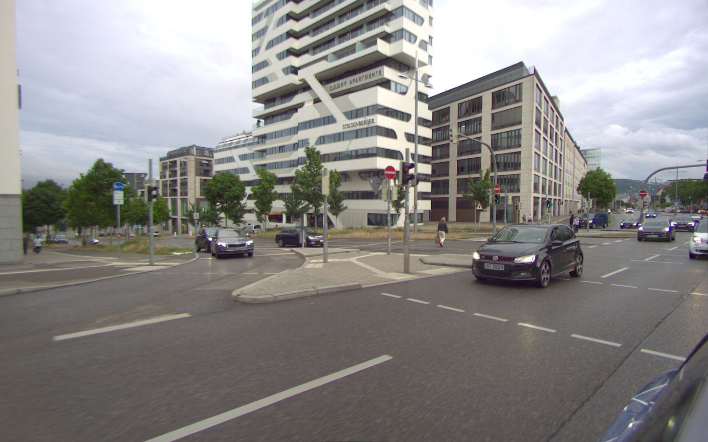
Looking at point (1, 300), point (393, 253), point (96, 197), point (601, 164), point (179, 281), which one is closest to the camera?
point (1, 300)

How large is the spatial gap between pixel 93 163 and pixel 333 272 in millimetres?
35199

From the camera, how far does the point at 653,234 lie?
2348cm

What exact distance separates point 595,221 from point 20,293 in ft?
175

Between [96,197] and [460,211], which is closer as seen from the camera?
[96,197]

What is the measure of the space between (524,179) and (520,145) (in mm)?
5144

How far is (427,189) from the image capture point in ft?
208

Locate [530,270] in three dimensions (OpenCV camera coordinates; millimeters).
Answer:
(3933, 1132, 7951)

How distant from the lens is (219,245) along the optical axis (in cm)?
1765

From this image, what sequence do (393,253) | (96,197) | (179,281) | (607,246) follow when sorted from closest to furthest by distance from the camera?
1. (179,281)
2. (393,253)
3. (607,246)
4. (96,197)

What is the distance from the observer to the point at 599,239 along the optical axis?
23.0 meters

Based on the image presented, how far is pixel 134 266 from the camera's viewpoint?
12960 millimetres

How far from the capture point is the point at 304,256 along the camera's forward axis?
53.3ft

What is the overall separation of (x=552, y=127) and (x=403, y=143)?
108 feet

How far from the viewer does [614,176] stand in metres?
61.9

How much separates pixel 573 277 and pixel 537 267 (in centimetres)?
203

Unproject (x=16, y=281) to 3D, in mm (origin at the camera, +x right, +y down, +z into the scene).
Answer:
(-7858, 1484, 8640)

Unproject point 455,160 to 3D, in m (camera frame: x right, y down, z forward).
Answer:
(20.50, -10.47, 70.41)

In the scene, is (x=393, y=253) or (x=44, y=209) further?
(x=44, y=209)

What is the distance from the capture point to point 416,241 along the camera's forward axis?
78.2 ft

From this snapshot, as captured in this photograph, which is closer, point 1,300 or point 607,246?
point 1,300

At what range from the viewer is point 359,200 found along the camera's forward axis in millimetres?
60366

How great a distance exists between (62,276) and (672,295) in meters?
14.3
